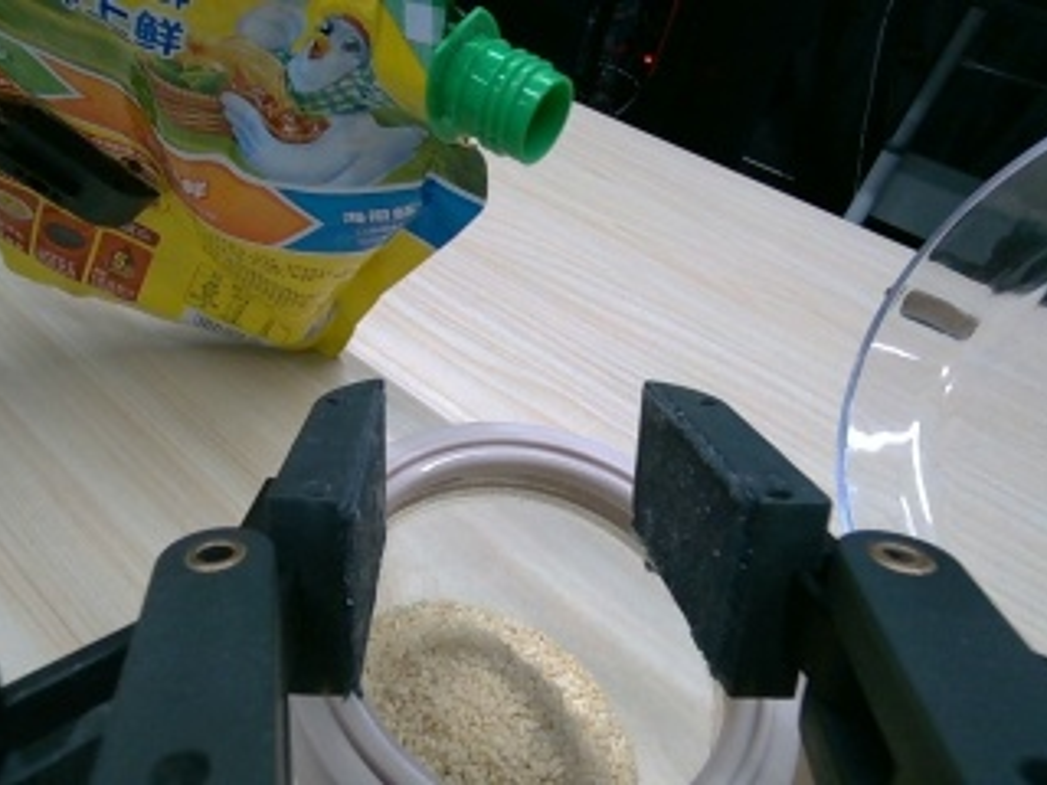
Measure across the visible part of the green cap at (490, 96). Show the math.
True size ≈ 2.8 cm
Opposite edges: (433, 51), (551, 144)
Size in the image = √((551 - 433)² + (144 - 51)²) = 150 px
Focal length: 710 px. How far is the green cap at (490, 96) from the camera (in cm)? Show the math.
Depth = focal length · true size / size in the image = 710 · 2.8 / 150 = 13.3 cm
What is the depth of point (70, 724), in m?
0.063
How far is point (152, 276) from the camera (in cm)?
23.0
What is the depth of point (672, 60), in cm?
185.4
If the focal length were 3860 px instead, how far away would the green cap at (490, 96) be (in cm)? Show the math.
Depth = focal length · true size / size in the image = 3860 · 2.8 / 150 = 72.1 cm
